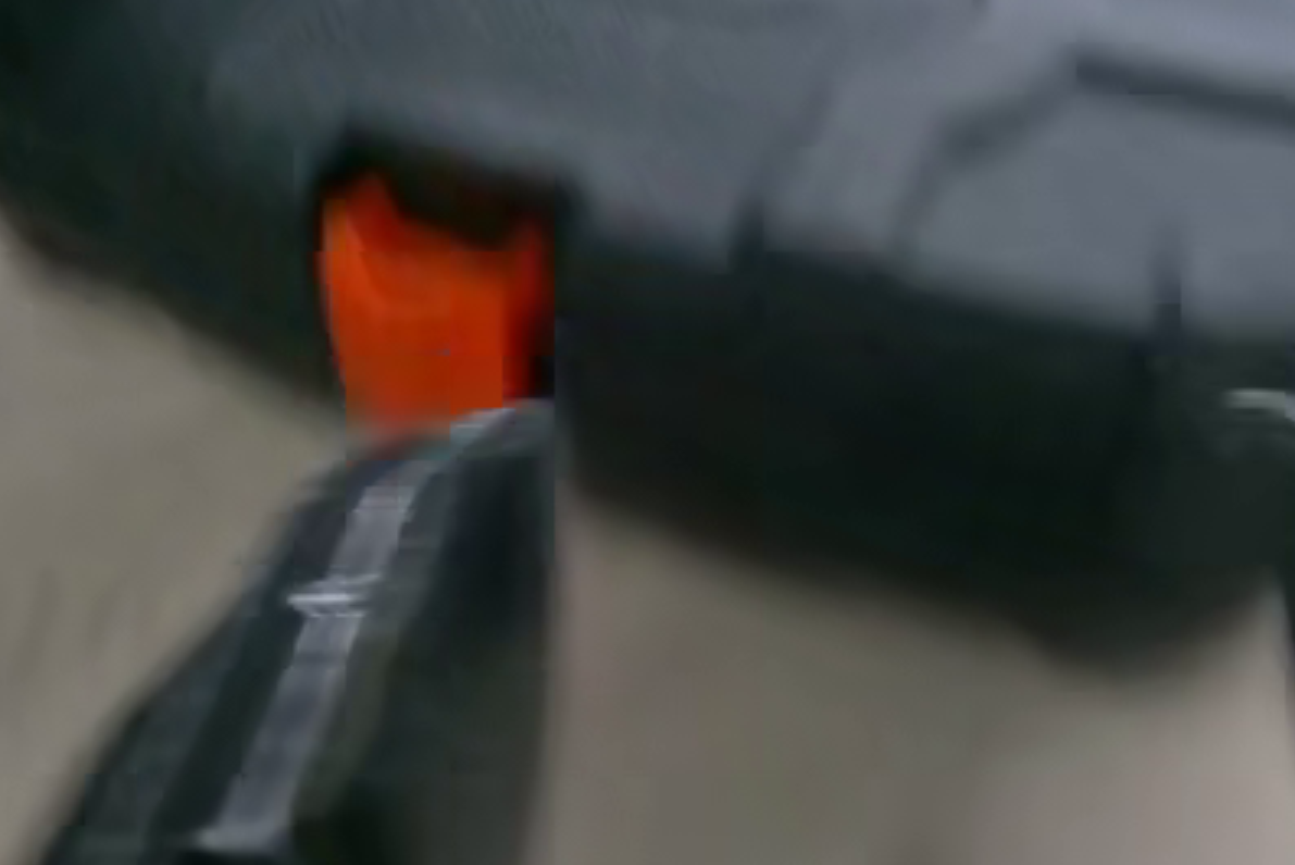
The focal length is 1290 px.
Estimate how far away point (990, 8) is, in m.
0.17
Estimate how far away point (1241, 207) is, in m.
0.15
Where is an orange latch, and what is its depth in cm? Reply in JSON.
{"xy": [441, 318], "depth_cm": 15.4}
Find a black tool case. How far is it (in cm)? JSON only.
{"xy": [947, 155], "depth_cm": 15.4}
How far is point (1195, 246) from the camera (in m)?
0.14
